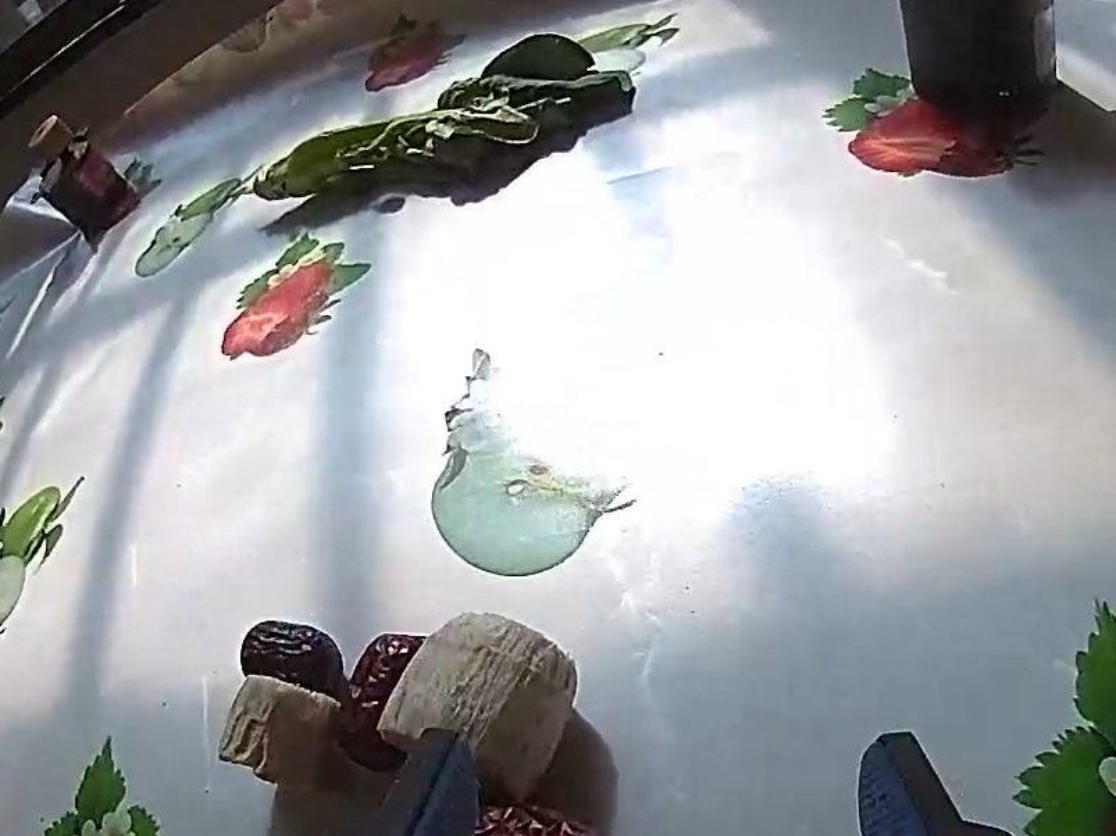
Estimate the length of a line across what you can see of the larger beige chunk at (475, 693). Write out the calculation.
Actual size ≈ 3.2 cm
Edges: (412, 661), (559, 735)
Size in pixels = √((559 − 412)² + (735 − 661)²) = 165 px
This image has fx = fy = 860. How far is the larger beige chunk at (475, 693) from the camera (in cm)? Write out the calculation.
Depth = focal length × actual size ÷ size in pixels = 860 × 3.2 ÷ 165 = 16.7 cm
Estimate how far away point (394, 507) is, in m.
0.231
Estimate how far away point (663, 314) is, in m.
0.246
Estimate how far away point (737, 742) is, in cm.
16.4
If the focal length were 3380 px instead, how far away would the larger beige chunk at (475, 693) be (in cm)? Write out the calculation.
Depth = focal length × actual size ÷ size in pixels = 3380 × 3.2 ÷ 165 = 65.6 cm
